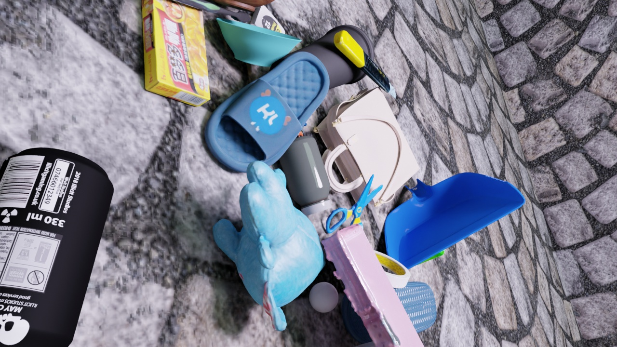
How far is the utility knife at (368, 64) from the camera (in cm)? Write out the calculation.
Edge pixels: (336, 33), (395, 98)
Actual size across the view ≈ 14.8 cm
Apparent size = √((395 - 336)² + (98 - 33)²) = 88 px
Focal length ≈ 440 px
Distance = focal length × actual size / apparent size = 440 × 14.8 / 88 = 74.0 cm
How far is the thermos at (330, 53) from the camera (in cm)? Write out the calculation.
Edge pixels: (296, 51), (373, 55)
Actual size across the view ≈ 12.9 cm
Apparent size = √((373 - 296)² + (55 - 51)²) = 77 px
Distance = focal length × actual size / apparent size = 440 × 12.9 / 77 = 73.7 cm
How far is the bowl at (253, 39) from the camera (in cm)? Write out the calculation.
Edge pixels: (216, 18), (299, 43)
Actual size across the view ≈ 12.3 cm
Apparent size = √((299 - 216)² + (43 - 18)²) = 87 px
Distance = focal length × actual size / apparent size = 440 × 12.3 / 87 = 62.2 cm
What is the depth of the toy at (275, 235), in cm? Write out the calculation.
Edge pixels: (255, 161), (282, 330)
Actual size across the view ≈ 19.2 cm
Apparent size = √((282 - 255)² + (330 - 161)²) = 171 px
Distance = focal length × actual size / apparent size = 440 × 19.2 / 171 = 49.4 cm
